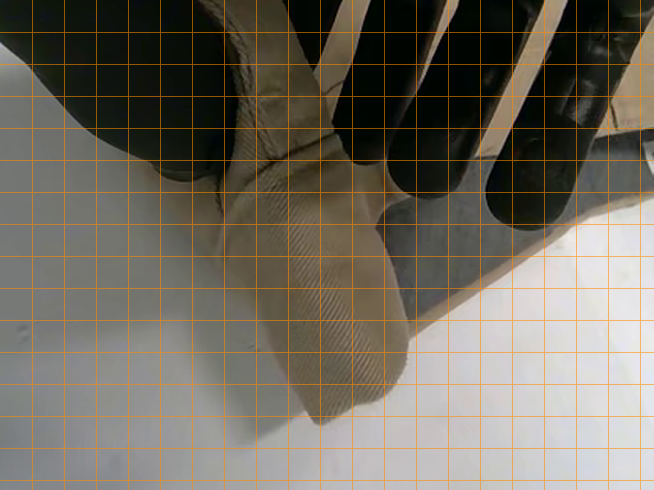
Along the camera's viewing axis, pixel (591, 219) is 10.1 in out.
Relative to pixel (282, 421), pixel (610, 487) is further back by 2.4 in.
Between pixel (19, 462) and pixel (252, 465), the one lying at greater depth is pixel (252, 465).
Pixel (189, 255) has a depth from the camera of 6.0 in.
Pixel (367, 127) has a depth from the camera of 5.2 in.
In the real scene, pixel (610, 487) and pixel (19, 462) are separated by 7.3 in, point to point.
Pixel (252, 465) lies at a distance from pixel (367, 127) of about 3.2 in.
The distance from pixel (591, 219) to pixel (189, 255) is 7.1 in.
